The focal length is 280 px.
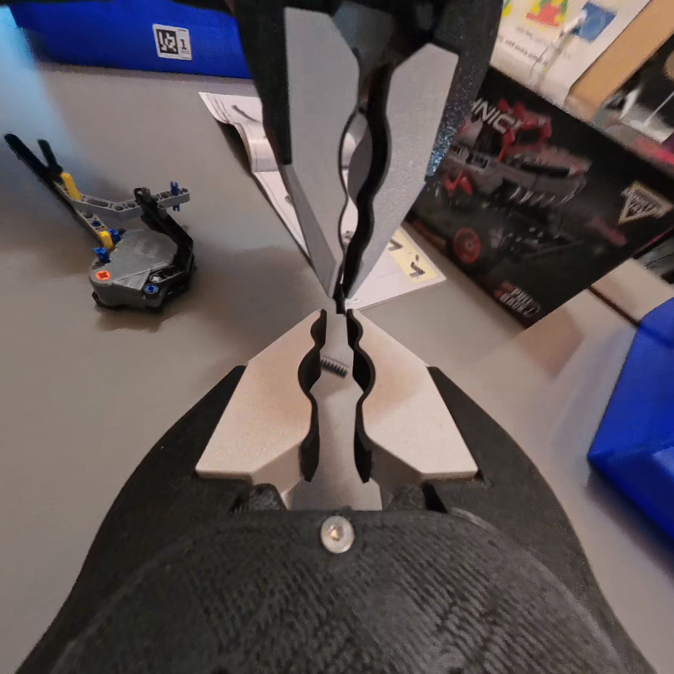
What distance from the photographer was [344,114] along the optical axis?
0.340ft

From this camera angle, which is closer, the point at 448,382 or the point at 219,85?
the point at 448,382

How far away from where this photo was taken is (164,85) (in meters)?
0.354

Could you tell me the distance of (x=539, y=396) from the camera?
24.0cm

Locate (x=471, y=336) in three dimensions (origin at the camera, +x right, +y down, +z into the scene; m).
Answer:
(0.122, 0.000, 0.257)

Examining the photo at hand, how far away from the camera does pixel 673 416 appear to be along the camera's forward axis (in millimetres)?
177

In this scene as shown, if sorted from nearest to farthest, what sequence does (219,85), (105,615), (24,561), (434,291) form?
(105,615), (24,561), (434,291), (219,85)

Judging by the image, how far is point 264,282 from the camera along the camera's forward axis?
0.228m

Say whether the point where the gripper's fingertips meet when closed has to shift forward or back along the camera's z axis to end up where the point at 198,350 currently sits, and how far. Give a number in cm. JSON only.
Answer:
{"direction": "forward", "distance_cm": 3.1}

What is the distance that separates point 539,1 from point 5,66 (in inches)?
21.45

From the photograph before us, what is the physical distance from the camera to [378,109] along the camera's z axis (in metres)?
0.109

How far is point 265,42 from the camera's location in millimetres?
88

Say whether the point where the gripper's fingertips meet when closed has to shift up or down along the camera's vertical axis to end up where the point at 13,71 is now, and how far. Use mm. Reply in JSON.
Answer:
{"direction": "up", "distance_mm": 256}

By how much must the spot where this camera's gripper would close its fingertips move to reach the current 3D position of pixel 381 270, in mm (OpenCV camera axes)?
(43, -49, 118)

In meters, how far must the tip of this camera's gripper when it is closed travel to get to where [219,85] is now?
0.442

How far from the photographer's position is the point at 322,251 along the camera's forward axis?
5.11 inches

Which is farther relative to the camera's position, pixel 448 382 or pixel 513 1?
pixel 513 1

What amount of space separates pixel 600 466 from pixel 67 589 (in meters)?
0.321

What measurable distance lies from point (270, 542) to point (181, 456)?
31 mm

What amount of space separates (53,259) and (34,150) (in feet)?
0.432

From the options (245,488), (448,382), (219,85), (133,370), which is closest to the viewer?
(245,488)

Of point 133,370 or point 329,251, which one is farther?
point 133,370

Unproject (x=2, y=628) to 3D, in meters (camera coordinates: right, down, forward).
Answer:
(-0.126, 0.110, 0.106)

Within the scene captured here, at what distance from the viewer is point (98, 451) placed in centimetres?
14.2

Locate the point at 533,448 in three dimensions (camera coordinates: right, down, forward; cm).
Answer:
(14.6, 8.3, 21.1)

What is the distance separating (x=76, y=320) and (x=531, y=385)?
339 millimetres

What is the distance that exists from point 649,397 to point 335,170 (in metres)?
0.280
